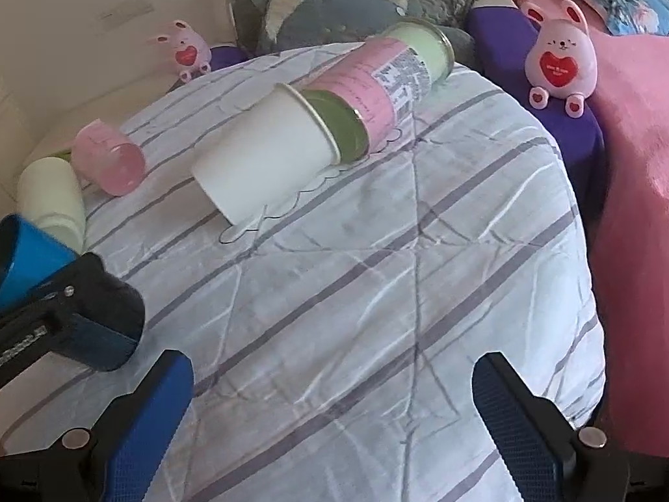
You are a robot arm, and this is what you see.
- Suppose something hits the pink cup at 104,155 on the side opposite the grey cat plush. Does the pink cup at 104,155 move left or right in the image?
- right
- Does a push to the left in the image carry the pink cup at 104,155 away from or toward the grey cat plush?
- away from
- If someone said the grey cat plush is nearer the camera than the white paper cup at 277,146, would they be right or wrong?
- wrong
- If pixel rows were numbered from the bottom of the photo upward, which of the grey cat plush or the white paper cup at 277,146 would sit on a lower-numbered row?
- the white paper cup
